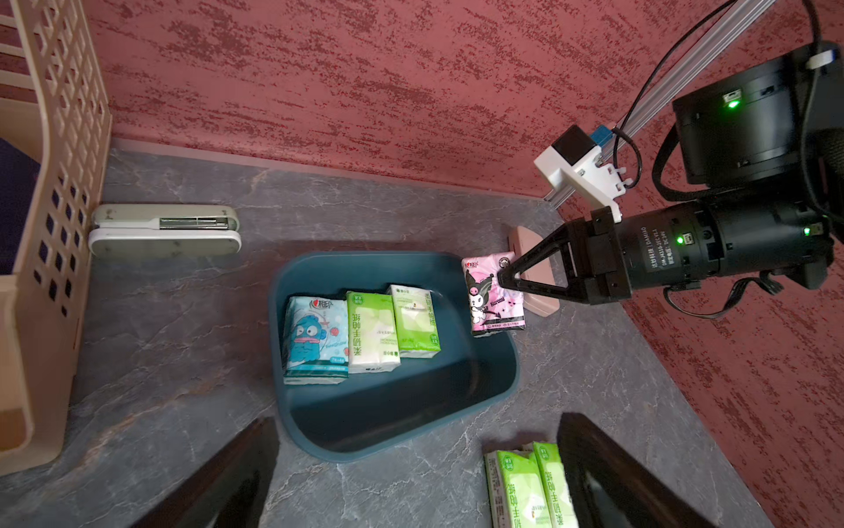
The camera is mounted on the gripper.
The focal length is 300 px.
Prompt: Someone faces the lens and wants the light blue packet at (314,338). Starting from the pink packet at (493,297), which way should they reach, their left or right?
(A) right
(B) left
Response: (A)

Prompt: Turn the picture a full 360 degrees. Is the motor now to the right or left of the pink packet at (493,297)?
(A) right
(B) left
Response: (A)

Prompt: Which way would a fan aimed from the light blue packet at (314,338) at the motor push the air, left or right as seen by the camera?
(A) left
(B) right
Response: (B)

